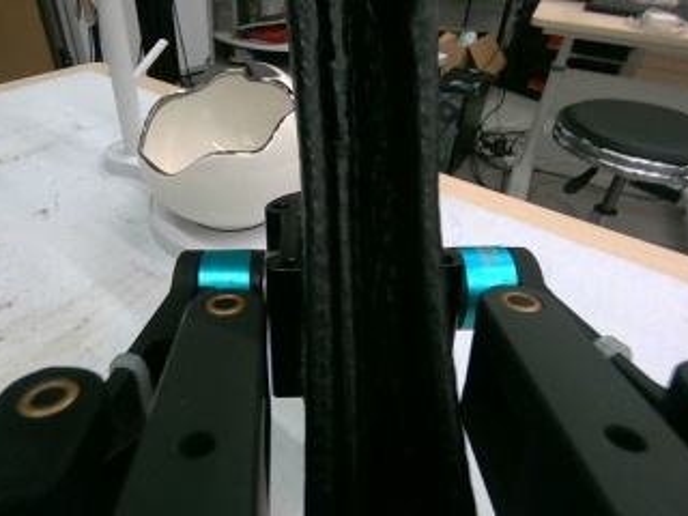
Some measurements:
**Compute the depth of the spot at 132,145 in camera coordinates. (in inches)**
About 16.9 inches.

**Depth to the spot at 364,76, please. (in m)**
That's 0.072 metres.

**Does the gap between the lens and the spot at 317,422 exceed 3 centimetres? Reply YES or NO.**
YES

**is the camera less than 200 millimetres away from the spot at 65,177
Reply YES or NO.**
NO

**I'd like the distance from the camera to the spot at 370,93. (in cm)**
Roughly 7.2 centimetres from the viewpoint.

